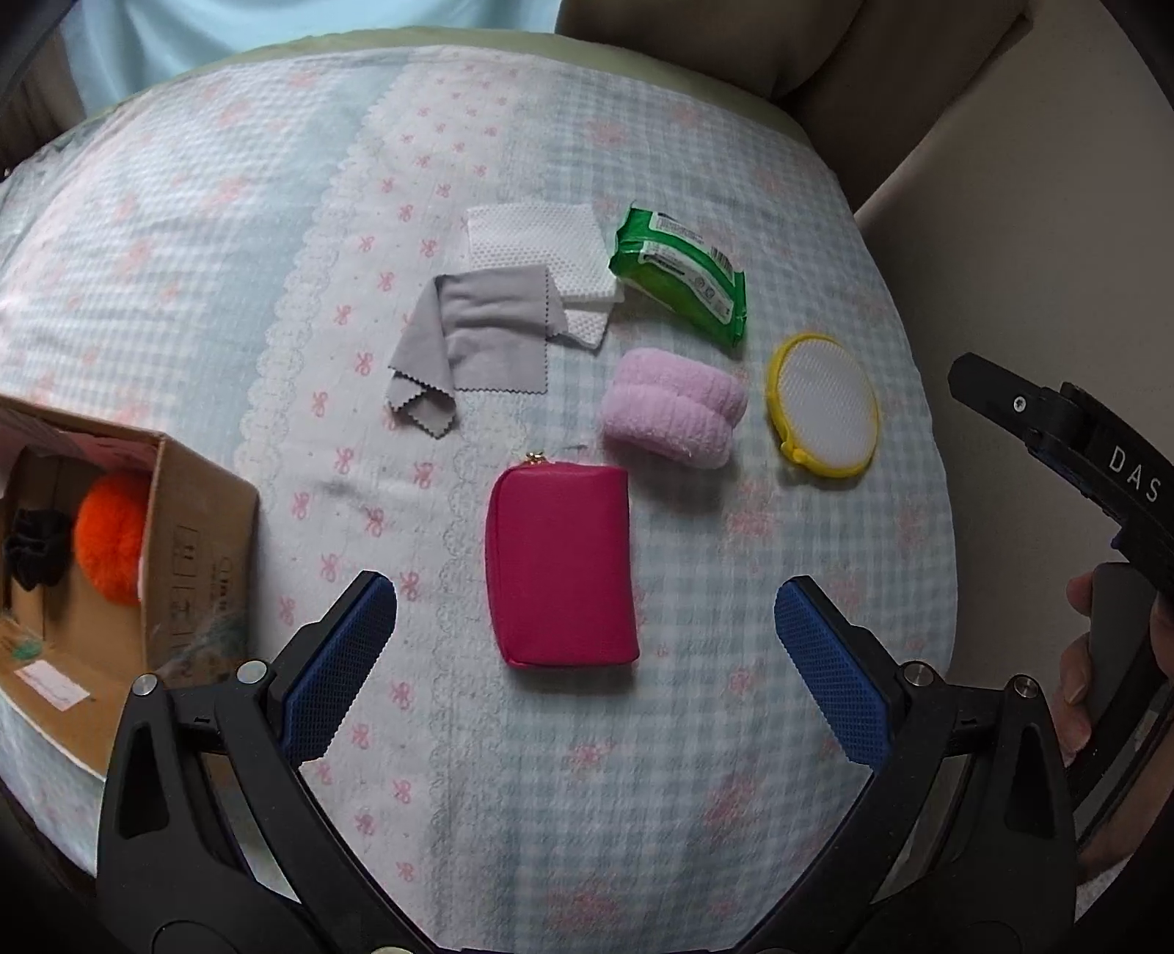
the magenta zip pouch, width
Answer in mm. 69 mm
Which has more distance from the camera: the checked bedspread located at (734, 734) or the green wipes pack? the green wipes pack
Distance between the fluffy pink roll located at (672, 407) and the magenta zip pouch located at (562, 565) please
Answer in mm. 95 mm
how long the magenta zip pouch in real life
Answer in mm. 97 mm
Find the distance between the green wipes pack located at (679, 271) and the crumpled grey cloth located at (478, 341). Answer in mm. 134 mm
